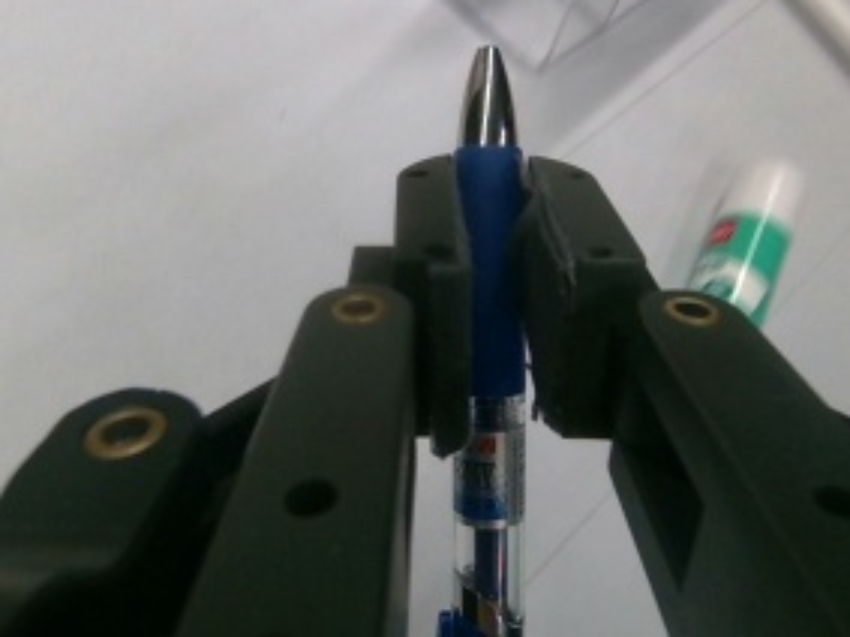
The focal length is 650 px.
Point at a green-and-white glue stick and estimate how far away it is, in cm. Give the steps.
Position in the image: (746, 241)
Edge pixels: (715, 225), (786, 248)
Size in pixels = √((786 - 715)² + (248 - 225)²) = 75 px
Actual size ≈ 2.3 cm
Distance from the camera = focal length · actual size / size in pixels = 650 · 2.3 / 75 = 19.9 cm
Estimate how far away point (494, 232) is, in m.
0.109
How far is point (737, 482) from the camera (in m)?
0.056
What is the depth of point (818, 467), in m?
0.057
